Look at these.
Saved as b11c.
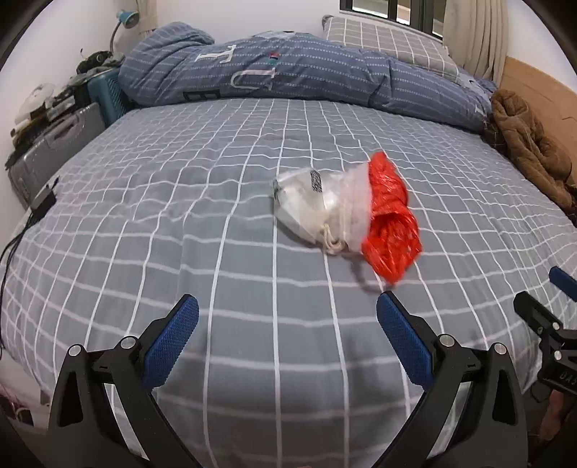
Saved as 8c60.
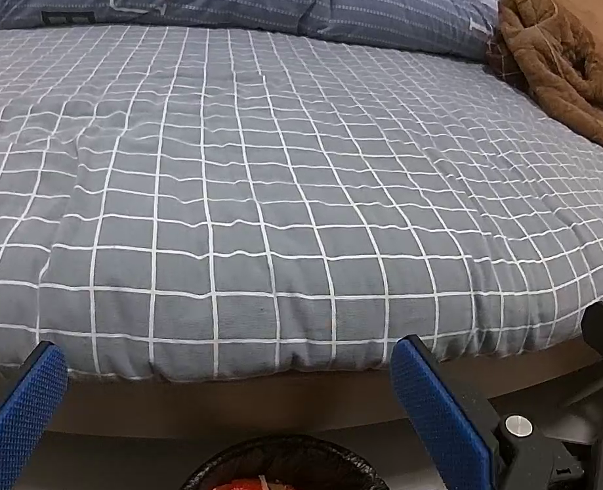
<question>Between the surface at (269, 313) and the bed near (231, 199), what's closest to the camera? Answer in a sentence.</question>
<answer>I'd say the surface at (269, 313).</answer>
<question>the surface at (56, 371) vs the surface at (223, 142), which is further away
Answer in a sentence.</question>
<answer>The surface at (223, 142), it's more distant.</answer>
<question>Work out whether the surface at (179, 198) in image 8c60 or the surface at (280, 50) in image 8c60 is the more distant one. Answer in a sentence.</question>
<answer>The surface at (280, 50) in image 8c60 is the farther one.</answer>
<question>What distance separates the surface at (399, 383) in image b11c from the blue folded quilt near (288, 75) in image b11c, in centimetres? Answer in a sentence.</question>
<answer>I get 77.8 cm.</answer>
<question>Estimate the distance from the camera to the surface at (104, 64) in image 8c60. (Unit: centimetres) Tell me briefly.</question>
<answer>Approximately 61.7 cm.</answer>
